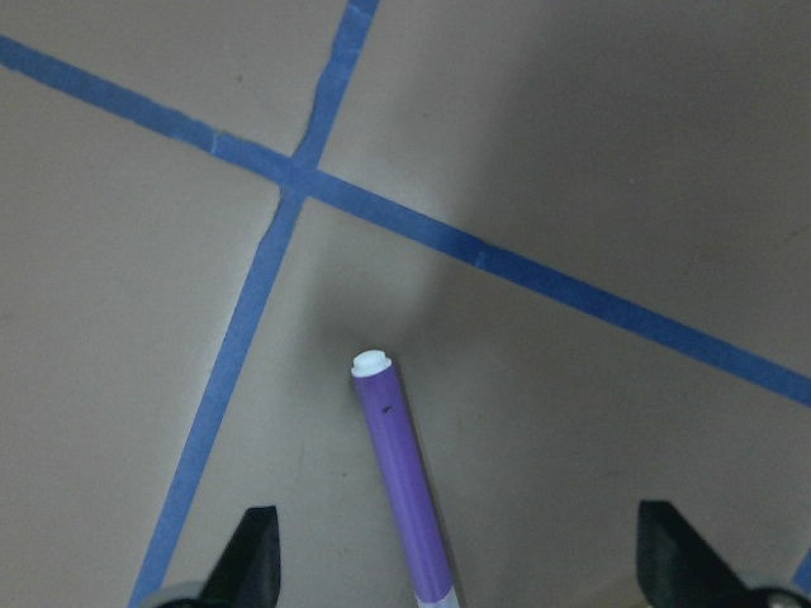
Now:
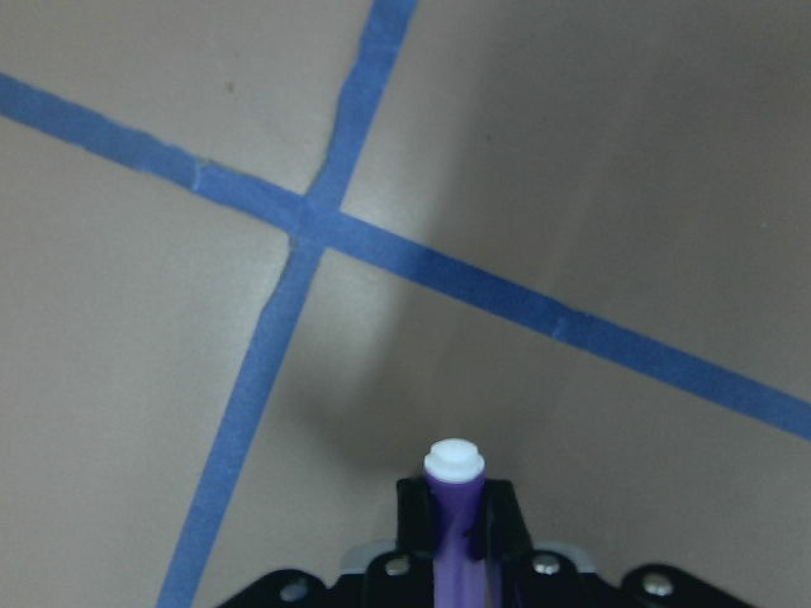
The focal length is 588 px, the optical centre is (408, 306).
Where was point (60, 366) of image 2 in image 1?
[109, 284]
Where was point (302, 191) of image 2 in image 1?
[289, 154]
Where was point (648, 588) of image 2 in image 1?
on the gripper
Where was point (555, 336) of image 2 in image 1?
[477, 265]
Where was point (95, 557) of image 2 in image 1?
[129, 436]
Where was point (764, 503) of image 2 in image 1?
[644, 400]
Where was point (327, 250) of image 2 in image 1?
[308, 198]
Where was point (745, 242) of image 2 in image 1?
[618, 195]
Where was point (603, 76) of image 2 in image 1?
[508, 71]
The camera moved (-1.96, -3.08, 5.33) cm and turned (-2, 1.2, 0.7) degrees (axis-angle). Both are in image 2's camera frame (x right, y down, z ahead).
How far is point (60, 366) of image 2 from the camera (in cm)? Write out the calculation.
In image 1: (109, 284)
Lens distortion: small
Corrected for the turn = (109, 284) rotated by (2, -1.2, -0.7) degrees = (92, 267)
Disparity in y = 267 - 366 = -99 px
Pixels from centre = 267 - 306 = -39 px
Depth = (focal length × move down - pixels from centre × move ahead) / disparity = (588 × (-3.08) - (-39) × 5.33) / (-99) = (-1811.04 - (-207.87)) / (-99) = -1603.17 / (-99) = 16.2 cm
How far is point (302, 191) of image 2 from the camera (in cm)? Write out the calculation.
In image 1: (289, 154)
Lens distortion: small
Corrected for the turn = (289, 154) rotated by (2, -1.2, -0.7) degrees = (273, 133)
Disparity in y = 133 - 191 = -58 px
Pixels from centre = 133 - 306 = -173 px
Depth = (focal length × move down - pixels from centre × move ahead) / disparity = (588 × (-3.08) - (-173) × 5.33) / (-58) = (-1811.04 - (-922.09)) / (-58) = -888.95 / (-58) = 15.3 cm
